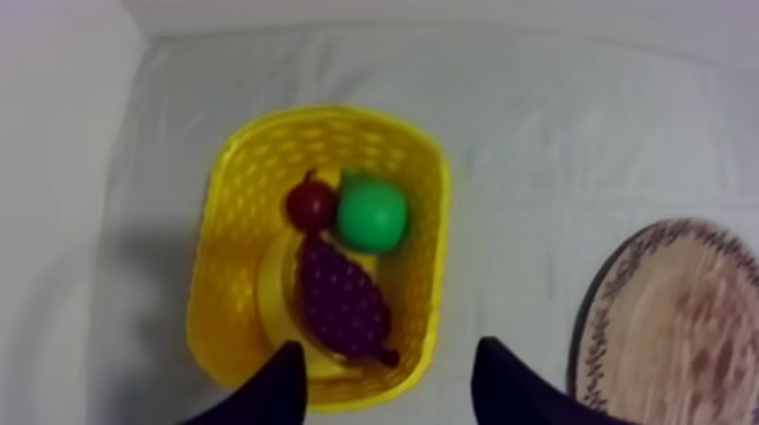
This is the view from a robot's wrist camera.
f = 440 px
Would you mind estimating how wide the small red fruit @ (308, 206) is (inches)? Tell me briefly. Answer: 2.0 inches, roughly.
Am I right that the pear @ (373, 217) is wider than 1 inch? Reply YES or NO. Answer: YES
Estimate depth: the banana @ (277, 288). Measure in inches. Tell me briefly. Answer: About 15.7 inches.
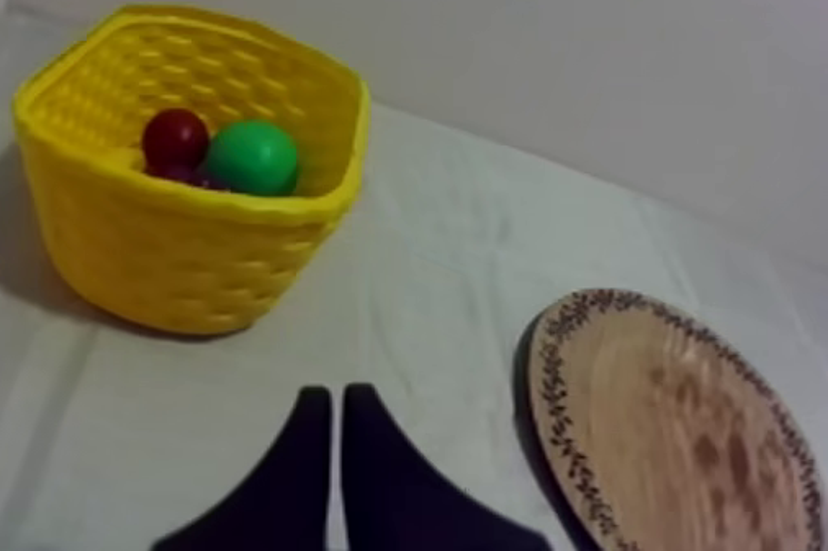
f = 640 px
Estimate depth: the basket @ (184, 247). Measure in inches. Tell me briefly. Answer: About 11.4 inches.
